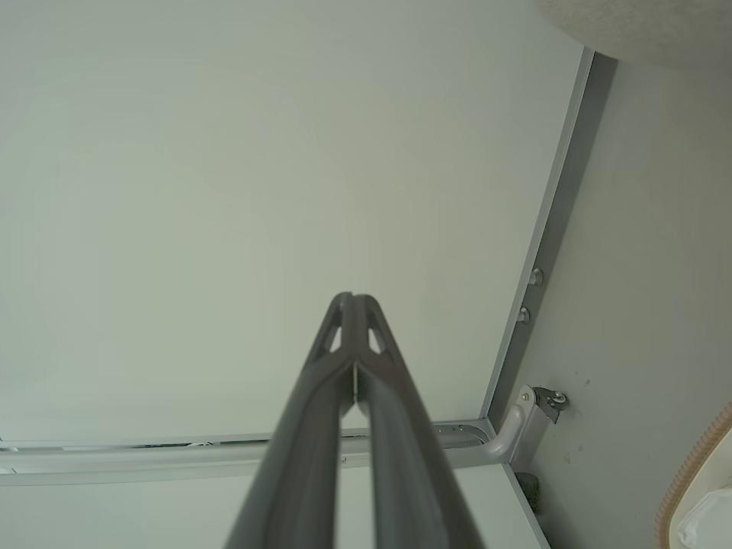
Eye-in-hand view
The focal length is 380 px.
### The surface at (214, 32) is how far from the camera? [cm] No need to be exact. Number only.
51

### Does the camera see the surface at (649, 21) at a greater distance than the surface at (703, 284)? Write 1 for yes and 0 for no.
0

### Which is nearer in depth, the surface at (185, 345) or the surface at (669, 315)?
surface at (669, 315)

### If I'm looking through this camera, how far away is the surface at (371, 162)? [cm] No need to be exact. Number only.
63

### Judging from the image, how far is the surface at (298, 140) from the surface at (649, 21)? [cm] No need to be exact. Number only.
47

